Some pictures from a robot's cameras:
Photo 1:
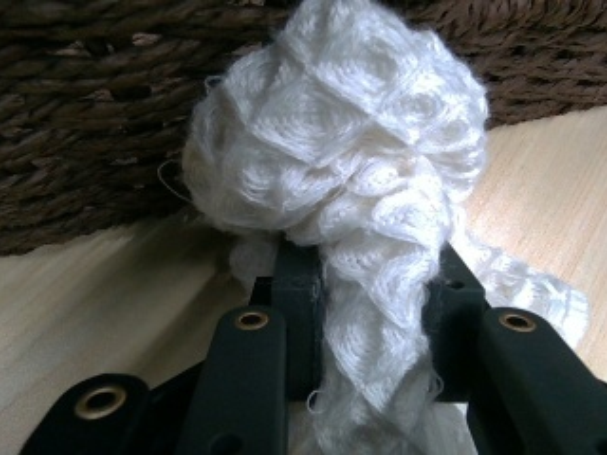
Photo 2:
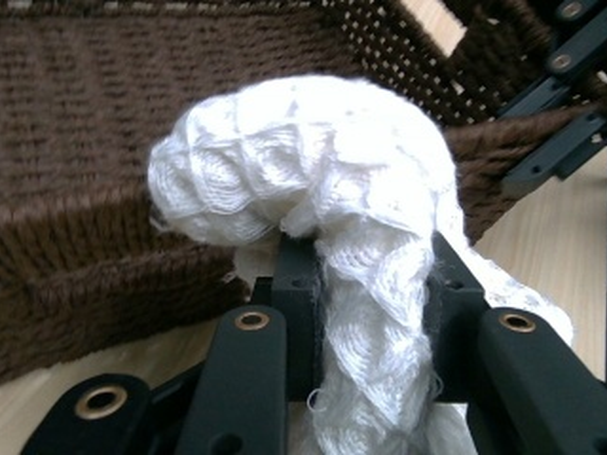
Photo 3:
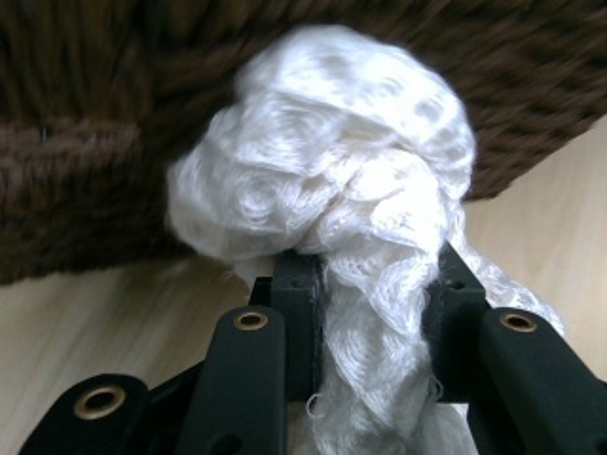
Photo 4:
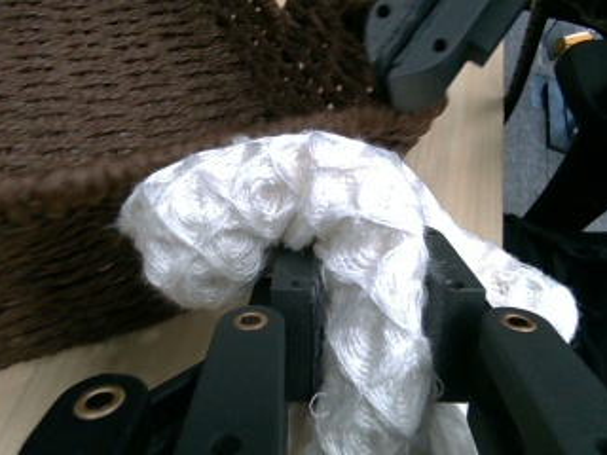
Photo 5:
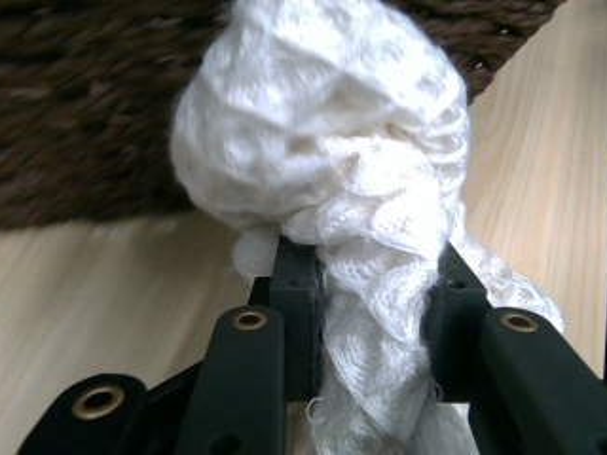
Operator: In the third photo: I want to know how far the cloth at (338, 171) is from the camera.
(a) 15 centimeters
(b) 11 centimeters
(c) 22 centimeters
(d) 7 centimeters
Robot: d
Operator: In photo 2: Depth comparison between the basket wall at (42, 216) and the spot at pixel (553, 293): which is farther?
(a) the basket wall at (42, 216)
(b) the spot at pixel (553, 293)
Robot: b
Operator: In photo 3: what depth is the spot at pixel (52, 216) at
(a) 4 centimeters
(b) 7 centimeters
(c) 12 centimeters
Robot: c
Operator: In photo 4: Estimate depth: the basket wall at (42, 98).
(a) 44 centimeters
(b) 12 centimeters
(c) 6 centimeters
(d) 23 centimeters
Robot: d
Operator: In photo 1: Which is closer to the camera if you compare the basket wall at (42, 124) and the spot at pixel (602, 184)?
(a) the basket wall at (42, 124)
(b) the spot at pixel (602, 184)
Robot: a
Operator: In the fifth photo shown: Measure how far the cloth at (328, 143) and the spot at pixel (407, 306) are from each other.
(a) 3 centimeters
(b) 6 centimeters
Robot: a
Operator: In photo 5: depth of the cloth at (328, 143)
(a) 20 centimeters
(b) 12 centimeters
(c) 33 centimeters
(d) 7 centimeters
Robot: d
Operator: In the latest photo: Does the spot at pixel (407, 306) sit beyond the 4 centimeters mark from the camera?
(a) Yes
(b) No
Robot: a
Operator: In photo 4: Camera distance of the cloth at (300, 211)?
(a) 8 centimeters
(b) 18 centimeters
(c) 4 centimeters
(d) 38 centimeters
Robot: a
